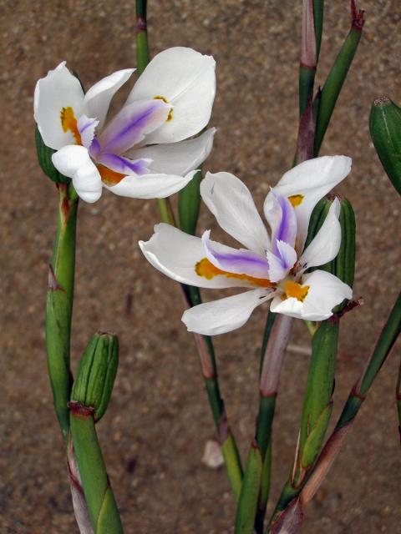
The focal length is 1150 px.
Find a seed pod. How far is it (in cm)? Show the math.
Position in the image: (97, 374)
Opposite edges: (95, 420), (105, 333)
Size in the image = √((105 − 95)² + (420 − 333)²) = 88 px
Real size ≈ 2.6 cm
Distance = focal length × real size / size in the image = 1150 × 2.6 / 88 = 34.0 cm
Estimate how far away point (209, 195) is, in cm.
34.5
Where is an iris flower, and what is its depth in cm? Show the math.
Position in the image: (260, 251)
Opposite edges: (178, 281), (338, 211)
Size in the image = √((338 − 178)² + (281 − 211)²) = 175 px
Real size ≈ 5.1 cm
Distance = focal length × real size / size in the image = 1150 × 5.1 / 175 = 33.5 cm
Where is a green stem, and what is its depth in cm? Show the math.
Position in the image: (61, 304)
Opposite edges: (63, 183), (66, 444)
Size in the image = √((66 − 63)² + (444 − 183)²) = 261 px
Real size ≈ 8.0 cm
Distance = focal length × real size / size in the image = 1150 × 8.0 / 261 = 35.2 cm
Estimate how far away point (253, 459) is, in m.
0.38
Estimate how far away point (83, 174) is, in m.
0.32
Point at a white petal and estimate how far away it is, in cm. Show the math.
Position in the image: (182, 258)
Opposite edges: (139, 241), (249, 286)
Size in the image = √((249 − 139)² + (286 − 241)²) = 119 px
Real size ≈ 3.5 cm
Distance = focal length × real size / size in the image = 1150 × 3.5 / 119 = 33.8 cm
